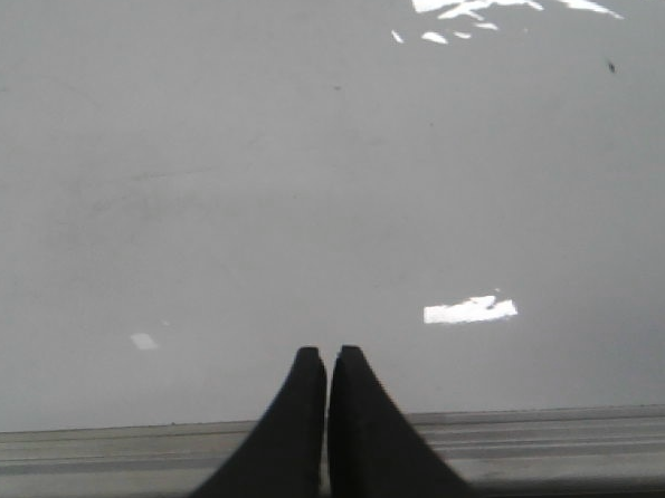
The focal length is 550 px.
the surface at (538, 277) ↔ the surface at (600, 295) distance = 1.7 centimetres
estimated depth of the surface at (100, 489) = 16.2 centimetres
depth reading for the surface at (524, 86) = 16.0 centimetres
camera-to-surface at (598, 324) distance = 15.6 centimetres
